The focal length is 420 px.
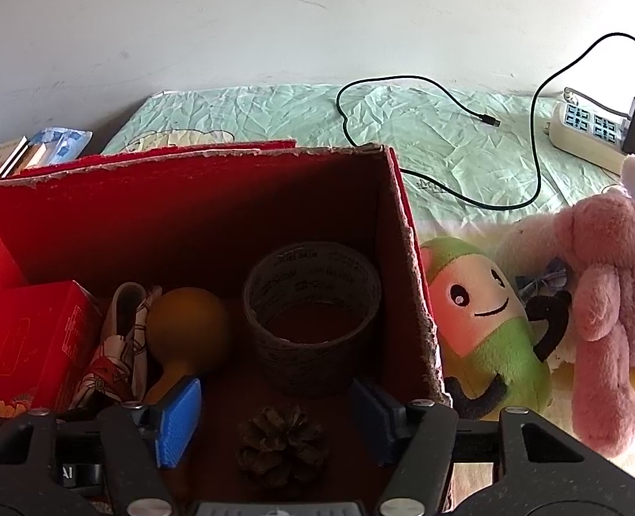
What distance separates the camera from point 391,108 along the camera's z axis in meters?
0.54

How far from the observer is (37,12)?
492mm

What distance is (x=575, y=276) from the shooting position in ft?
0.78

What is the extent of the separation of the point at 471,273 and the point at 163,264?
0.21 meters

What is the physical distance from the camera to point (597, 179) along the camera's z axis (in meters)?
0.43

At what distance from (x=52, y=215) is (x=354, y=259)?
208 millimetres

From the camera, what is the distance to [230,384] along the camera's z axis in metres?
0.27

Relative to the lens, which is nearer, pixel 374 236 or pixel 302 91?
pixel 374 236

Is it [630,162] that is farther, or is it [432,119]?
[432,119]

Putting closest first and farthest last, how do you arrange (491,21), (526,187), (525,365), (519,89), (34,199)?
(525,365) → (34,199) → (526,187) → (491,21) → (519,89)

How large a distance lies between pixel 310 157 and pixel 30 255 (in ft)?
0.77

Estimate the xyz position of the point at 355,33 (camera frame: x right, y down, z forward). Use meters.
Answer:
(0.058, -0.314, 0.544)

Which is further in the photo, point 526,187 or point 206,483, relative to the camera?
point 526,187

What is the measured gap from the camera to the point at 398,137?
0.49 m

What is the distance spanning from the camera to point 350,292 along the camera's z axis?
293mm

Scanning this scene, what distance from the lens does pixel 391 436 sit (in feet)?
0.30

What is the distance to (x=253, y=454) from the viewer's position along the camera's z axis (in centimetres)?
20.6

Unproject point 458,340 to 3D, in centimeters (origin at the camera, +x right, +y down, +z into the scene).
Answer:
(7.7, 4.4, 22.4)

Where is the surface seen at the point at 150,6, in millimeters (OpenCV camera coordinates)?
(-231, -369, 512)

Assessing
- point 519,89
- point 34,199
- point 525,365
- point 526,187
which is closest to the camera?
point 525,365

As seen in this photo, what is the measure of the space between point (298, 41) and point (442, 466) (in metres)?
0.60

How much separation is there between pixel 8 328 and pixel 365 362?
0.25 m

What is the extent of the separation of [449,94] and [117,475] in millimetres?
570
